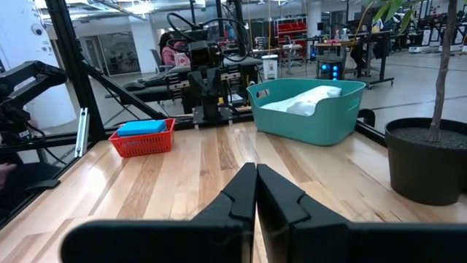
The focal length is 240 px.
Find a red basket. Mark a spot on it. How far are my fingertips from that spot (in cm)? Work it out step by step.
Where the fingertips would meet: at (256, 173), depth: about 10.9 cm
Red basket: at (136, 145), depth: about 58.7 cm
Forward = object depth - fingertip depth = 58.7 - 10.9 = 47.8 cm
Right of the fingertips: about -25.0 cm
Down from the fingertips: about 1.3 cm
Straight-line distance = sqrt(forward^2 + right^2 + down^2) = sqrt(47.8^2 + (-25.0)^2 + 1.3^2) = 54.0 cm
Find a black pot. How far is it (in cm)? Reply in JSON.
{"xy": [427, 166], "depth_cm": 31.5}
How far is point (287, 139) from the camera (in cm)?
60.8
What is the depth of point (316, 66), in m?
5.204
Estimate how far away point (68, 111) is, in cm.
385.9
